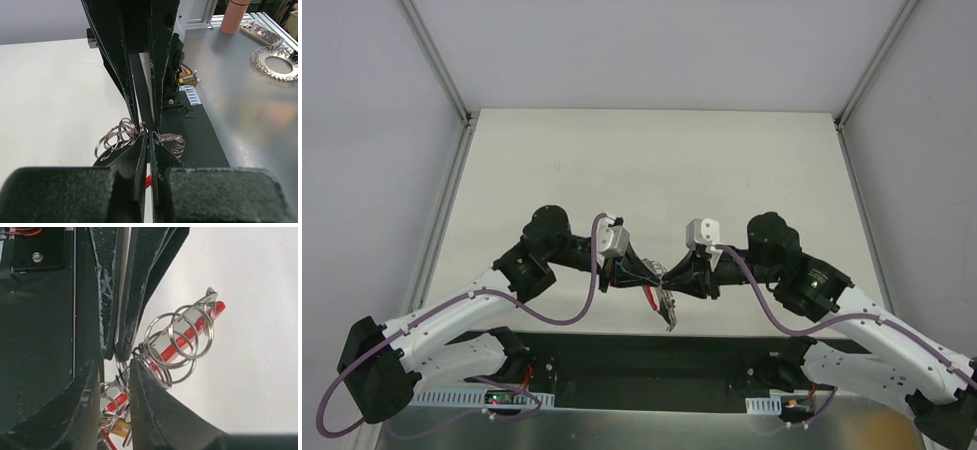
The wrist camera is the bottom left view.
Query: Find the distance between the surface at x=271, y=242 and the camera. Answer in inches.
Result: Its depth is about 19.2 inches.
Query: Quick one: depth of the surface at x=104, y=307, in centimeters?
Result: Depth: 14.7 centimeters.
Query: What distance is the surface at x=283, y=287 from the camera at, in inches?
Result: Its depth is about 18.1 inches.
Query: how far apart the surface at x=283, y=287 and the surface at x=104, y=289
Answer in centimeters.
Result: Roughly 36.9 centimeters in a straight line.
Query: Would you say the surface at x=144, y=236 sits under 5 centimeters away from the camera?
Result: no
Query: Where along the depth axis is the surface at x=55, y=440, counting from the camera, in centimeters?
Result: Looks like 7.2 centimeters.
